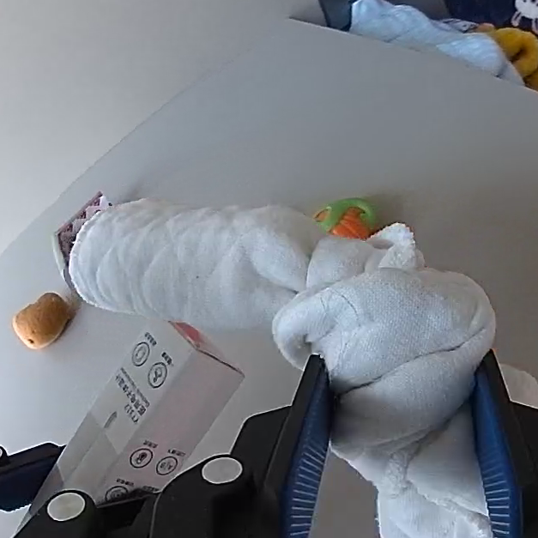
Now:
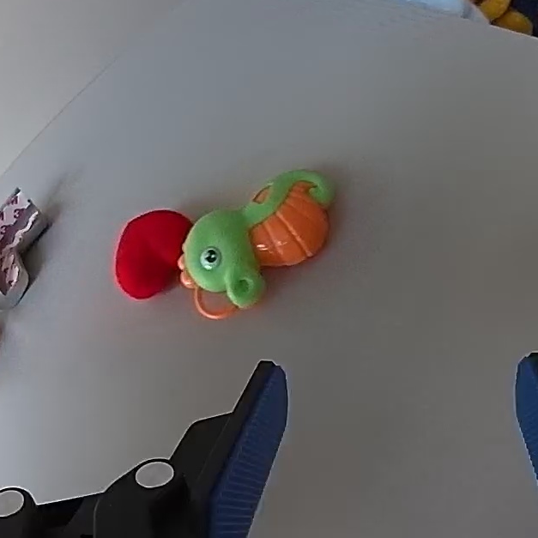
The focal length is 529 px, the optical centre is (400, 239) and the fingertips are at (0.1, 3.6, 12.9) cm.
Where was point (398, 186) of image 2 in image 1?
[432, 218]
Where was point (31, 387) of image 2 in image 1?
[103, 362]
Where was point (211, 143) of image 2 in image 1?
[274, 170]
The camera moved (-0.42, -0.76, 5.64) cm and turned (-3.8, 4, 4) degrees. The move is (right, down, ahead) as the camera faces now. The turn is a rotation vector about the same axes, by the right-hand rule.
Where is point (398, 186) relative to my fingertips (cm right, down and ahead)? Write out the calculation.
Same point in image 1: (432, 218)
Lens distortion: small
With the camera's turn undone = (432, 218) rotated by (3.8, -4, -4) degrees = (392, 182)
Parallax in x = 392 − 398 = -6 px, too small to triangulate
Depth by eye ≈ 24.3 cm
Right of the camera = (x − centre x) × depth ÷ focal length = (398 − 400) × 24.3 ÷ 529 = -0.1 cm
Down from the camera = (y − centre y) × depth ÷ focal length = (186 − 239) × 24.3 ÷ 529 = -2.4 cm
Offset = (right, down, depth) − fingertips = (-0.1, -2.4, 24.3) − (0.1, 3.6, 12.9) = (-0.2, -6.0, 11.4) cm
Between the fingers? no
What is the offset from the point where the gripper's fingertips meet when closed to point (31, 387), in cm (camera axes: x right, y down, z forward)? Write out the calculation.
Same point in image 1: (103, 362)
Lens distortion: too large to triangulate
Depth by eye ≈ 23.0 cm
Right of the camera ≈ -20.3 cm
Down from the camera ≈ 8.2 cm
Offset = (right, down, depth) − fingertips = (-20.3, 8.2, 23.0) − (0.1, 3.6, 12.9) = (-20.4, 4.6, 10.1) cm
Between the fingers? no
